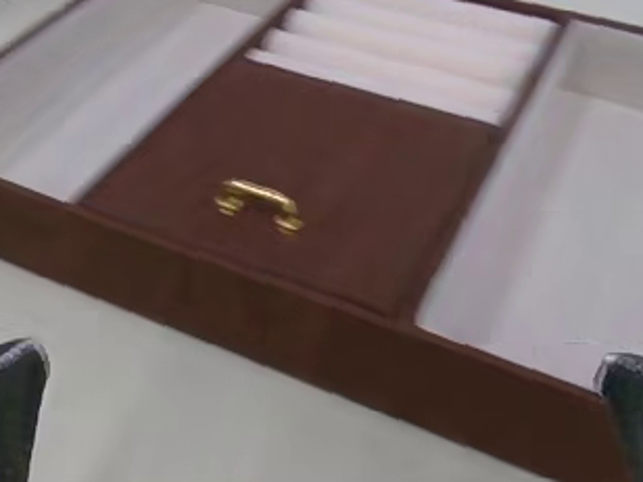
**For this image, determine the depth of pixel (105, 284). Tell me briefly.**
About 21.1 centimetres from the camera.

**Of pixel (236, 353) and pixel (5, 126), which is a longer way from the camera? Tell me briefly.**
Pixel (5, 126), by depth.

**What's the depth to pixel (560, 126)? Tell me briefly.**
Depth: 27.6 centimetres.

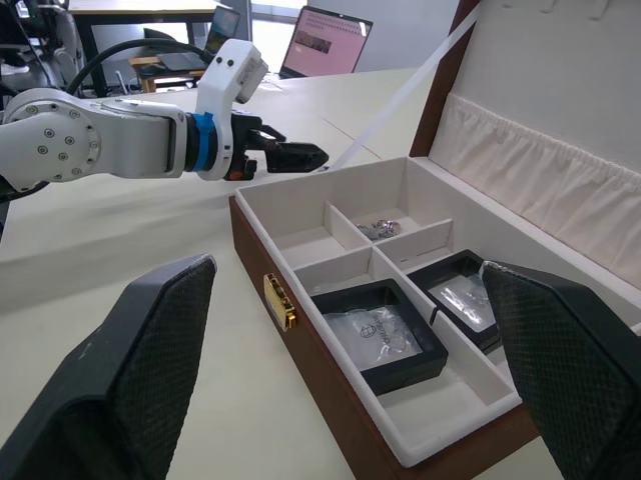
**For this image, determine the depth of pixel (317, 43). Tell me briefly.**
About 118.5 centimetres from the camera.

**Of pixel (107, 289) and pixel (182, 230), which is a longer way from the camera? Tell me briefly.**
Pixel (182, 230), by depth.

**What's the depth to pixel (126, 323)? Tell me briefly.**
Depth: 6.5 centimetres.

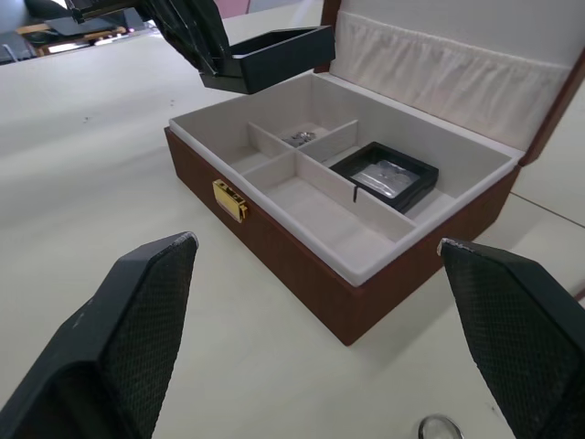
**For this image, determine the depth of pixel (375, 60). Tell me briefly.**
About 34.2 centimetres from the camera.

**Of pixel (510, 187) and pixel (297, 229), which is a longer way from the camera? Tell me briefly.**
Pixel (510, 187), by depth.

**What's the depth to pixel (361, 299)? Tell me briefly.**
Depth: 18.8 centimetres.

